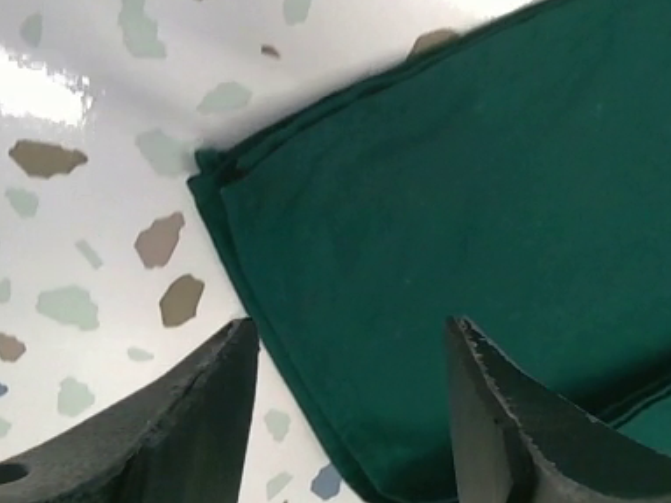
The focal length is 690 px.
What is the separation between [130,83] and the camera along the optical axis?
0.19 m

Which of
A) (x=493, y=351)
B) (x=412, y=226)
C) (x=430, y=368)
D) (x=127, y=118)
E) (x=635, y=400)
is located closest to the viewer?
(x=493, y=351)

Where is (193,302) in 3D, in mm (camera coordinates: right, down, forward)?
(-46, 16, 227)

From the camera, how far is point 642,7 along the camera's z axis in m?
0.20

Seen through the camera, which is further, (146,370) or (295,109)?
(146,370)

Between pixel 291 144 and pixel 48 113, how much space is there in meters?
0.07

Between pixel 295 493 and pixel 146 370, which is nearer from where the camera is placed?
pixel 146 370

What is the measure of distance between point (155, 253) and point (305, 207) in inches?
1.92

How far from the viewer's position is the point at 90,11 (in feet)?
0.59

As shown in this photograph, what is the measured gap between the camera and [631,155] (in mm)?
230

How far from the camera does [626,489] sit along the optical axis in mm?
62

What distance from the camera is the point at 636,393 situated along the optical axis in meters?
0.28

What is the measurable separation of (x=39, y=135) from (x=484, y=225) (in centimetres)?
14.0

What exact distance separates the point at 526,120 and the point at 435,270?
6.0 cm

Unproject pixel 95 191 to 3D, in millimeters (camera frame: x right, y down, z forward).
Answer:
(-70, -18, 204)

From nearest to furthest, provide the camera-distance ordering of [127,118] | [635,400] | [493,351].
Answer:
1. [493,351]
2. [127,118]
3. [635,400]

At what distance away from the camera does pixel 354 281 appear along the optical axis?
232mm

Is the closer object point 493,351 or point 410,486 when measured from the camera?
point 493,351

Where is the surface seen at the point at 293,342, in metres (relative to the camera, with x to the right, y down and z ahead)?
(-0.014, 0.031, 0.236)

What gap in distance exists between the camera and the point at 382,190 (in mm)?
217

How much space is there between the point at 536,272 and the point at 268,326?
0.323 ft

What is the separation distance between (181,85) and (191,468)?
12.6 cm

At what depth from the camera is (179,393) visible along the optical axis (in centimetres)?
10.4
